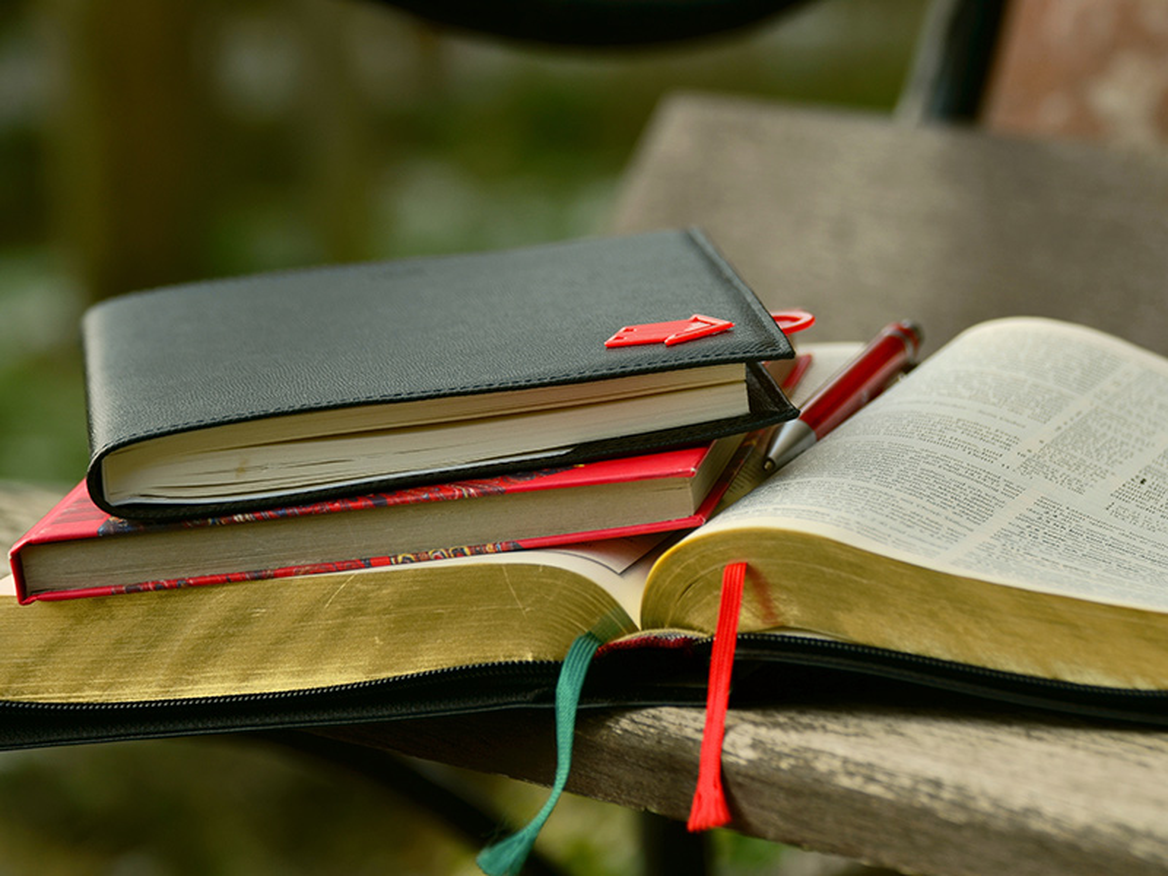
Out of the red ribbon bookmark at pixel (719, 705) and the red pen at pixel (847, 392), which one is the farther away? the red pen
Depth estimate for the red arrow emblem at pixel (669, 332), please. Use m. 0.290 m or so.
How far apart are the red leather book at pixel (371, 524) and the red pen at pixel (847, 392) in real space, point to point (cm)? Somewhere around 11.0 cm.
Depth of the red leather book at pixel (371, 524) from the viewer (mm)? 287 mm or so.
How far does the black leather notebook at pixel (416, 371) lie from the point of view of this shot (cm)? About 29.0 cm.
